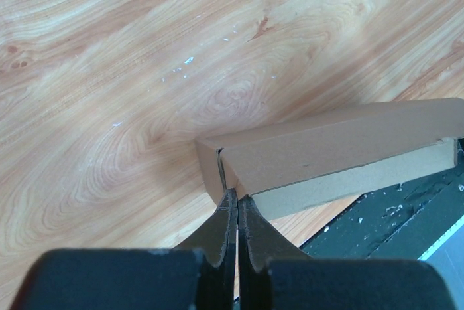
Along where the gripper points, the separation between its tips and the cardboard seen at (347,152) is 1.1 in.
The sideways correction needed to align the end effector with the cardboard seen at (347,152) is 2.5 in right.
